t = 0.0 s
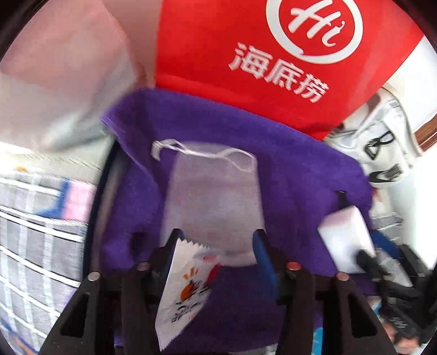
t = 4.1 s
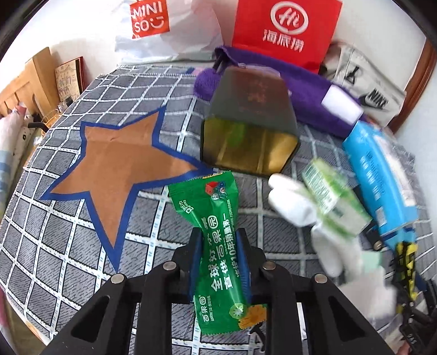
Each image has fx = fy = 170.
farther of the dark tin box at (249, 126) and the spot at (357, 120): spot at (357, 120)
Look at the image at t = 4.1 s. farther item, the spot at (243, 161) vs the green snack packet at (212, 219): spot at (243, 161)
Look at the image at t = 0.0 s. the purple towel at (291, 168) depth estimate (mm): 194
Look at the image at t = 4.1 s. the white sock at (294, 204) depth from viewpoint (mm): 121
